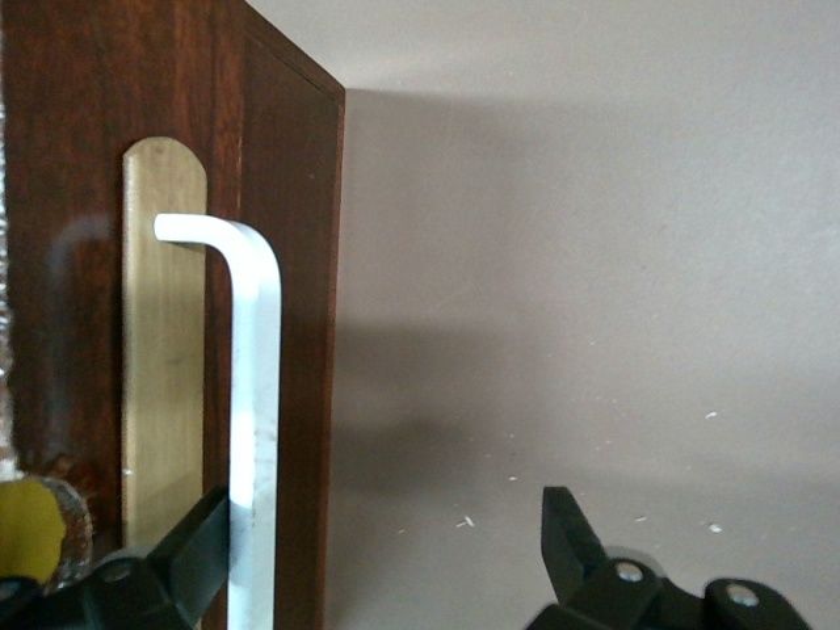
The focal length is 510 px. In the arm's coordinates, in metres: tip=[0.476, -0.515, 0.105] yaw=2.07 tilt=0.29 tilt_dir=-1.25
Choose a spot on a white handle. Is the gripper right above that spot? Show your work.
White handle: pixel (252, 263)
Where the gripper would land: (466, 428)
Offset right in the image ≈ -0.021 m
Offset up in the image ≈ 0.079 m
Image right, in the arm's axes = (cos(yaw), sin(yaw)) = (cos(2.07), sin(2.07)) = (-0.479, 0.878)
Image up, in the arm's axes = (-sin(yaw), cos(yaw)) = (-0.878, -0.479)
Move = offset right * image right + offset up * image up = -0.021 * (-0.479, 0.878) + 0.079 * (-0.878, -0.479) = (-0.059, -0.056) m
Target = tip + move = (0.476, -0.515) + (-0.059, -0.056) = (0.417, -0.571) m
Length of the move = sqrt((-0.059)^2 + (-0.056)^2) = 0.081 m
Lined up (within 0.02 m)? 0.081 >= 0.02, so no
